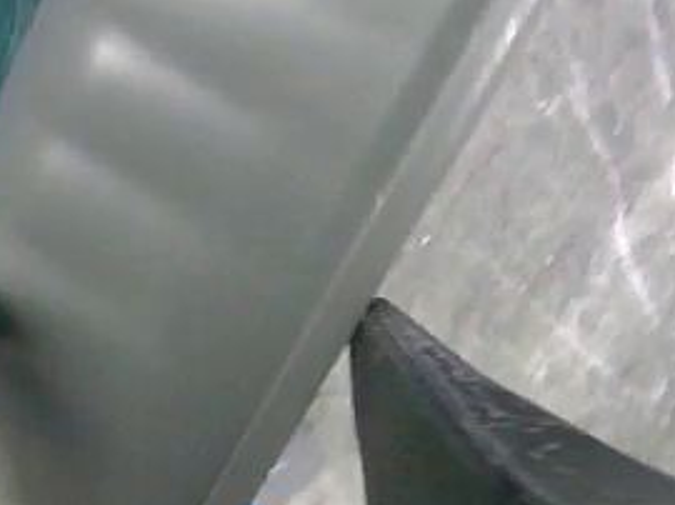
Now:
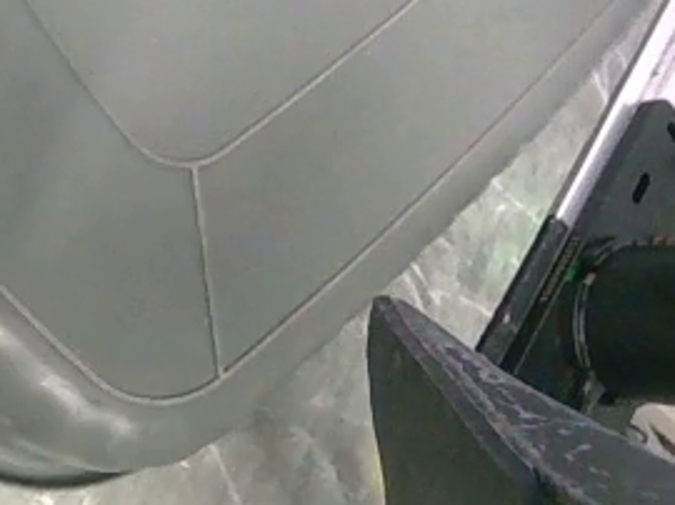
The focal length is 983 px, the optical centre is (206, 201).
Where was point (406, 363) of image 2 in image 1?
on the gripper
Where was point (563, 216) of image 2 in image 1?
out of view
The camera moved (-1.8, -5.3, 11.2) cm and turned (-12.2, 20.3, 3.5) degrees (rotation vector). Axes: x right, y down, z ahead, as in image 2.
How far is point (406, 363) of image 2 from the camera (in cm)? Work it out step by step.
In image 1: it moves with the camera, so can't triangulate
Depth by eye ≈ 13.0 cm
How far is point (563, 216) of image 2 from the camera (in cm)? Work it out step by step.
In image 1: out of view, so can't triangulate
Depth by eye ≈ 40.3 cm
